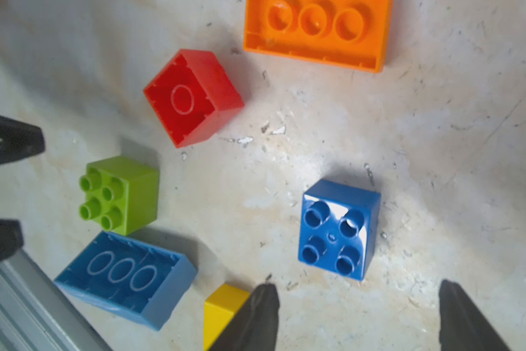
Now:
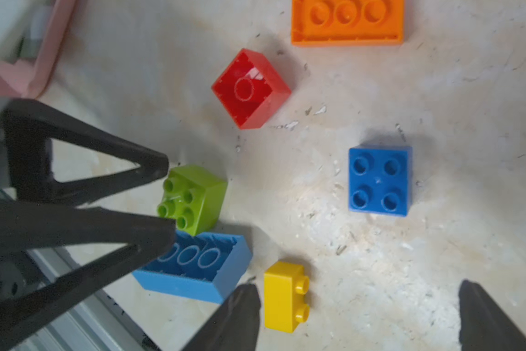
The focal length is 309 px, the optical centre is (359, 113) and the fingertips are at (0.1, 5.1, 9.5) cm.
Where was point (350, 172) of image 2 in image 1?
[302, 220]
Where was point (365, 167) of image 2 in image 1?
[319, 219]
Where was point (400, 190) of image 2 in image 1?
[358, 251]
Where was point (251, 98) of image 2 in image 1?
[191, 111]
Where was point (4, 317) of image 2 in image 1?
out of view
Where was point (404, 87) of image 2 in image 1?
[379, 122]
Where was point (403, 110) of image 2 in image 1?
[375, 148]
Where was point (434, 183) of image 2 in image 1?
[401, 237]
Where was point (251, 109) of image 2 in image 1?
[190, 126]
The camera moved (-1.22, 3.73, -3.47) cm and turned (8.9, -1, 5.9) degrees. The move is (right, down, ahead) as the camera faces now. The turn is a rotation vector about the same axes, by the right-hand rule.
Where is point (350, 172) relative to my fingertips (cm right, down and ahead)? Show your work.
Same point in image 1: (302, 220)
Lens distortion: small
Corrected for the turn = (302, 220) rotated by (-8.9, 1, -5.9) degrees = (318, 282)
Parallax in y = 282 - 172 = 110 px
Pixels from centre = 282 - 113 = 169 px
Depth = (focal length * move down - pixels from centre * move ahead) / parallax = (309 * 3.73 - 169 * (-3.47)) / 110 = (1152.57 - (-586.43)) / 110 = 1739 / 110 = 15.8 cm
Right of the camera ~ -0.5 cm
Down from the camera ~ 2.8 cm
Offset = (right, down, depth) - fingertips = (-0.5, 2.8, 15.8) - (0.1, 5.1, 9.5) = (-0.6, -2.3, 6.3) cm
Between the fingers? no
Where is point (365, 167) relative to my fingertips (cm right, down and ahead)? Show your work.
Same point in image 1: (319, 219)
Lens distortion: small
Corrected for the turn = (319, 219) rotated by (-8.9, 1, -5.9) degrees = (336, 279)
Parallax in y = 279 - 167 = 112 px
Pixels from centre = 279 - 113 = 166 px
Depth = (focal length * move down - pixels from centre * move ahead) / parallax = (309 * 3.73 - 166 * (-3.47)) / 112 = (1152.57 - (-576.02)) / 112 = 1728.59 / 112 = 15.4 cm
Right of the camera ~ 0.3 cm
Down from the camera ~ 2.5 cm
Offset = (right, down, depth) - fingertips = (0.3, 2.5, 15.4) - (0.1, 5.1, 9.5) = (0.2, -2.6, 5.9) cm
Between the fingers? no
